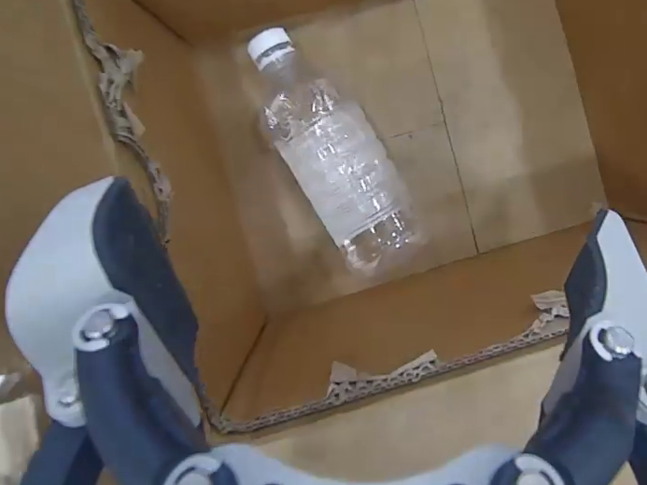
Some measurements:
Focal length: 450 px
Does the bottle at (345, 173) measure less than 0.035 meters from side to side? (yes/no)
No
Sanity check: how long is the bottle at (345, 173) really (metres)? Just the number.
0.180
